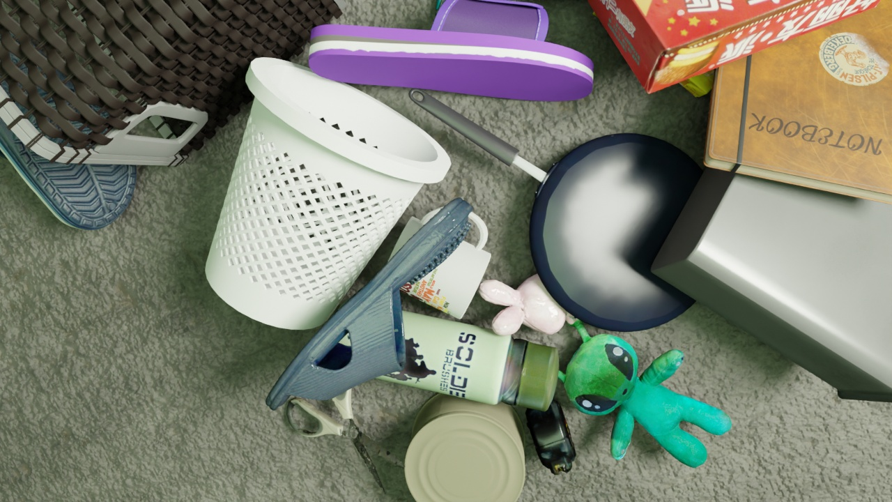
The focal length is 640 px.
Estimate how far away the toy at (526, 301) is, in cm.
65.8
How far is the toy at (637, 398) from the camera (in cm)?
66.4
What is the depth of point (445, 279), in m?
0.62
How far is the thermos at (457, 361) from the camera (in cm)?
66.2
